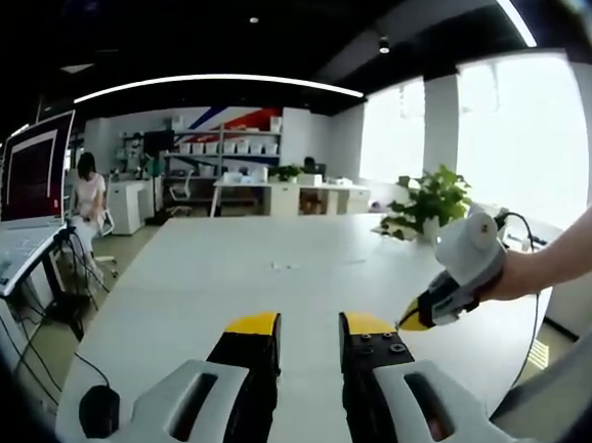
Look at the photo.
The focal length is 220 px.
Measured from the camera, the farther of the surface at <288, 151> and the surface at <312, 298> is the surface at <288, 151>.
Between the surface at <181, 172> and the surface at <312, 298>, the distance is 5.41 m.
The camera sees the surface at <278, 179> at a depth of 3.60 m.
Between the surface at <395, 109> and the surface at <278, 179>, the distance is 2.45 m.
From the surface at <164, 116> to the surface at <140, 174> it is 2.18 m.
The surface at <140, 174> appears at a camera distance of 3.52 m.
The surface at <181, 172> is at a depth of 4.81 m.
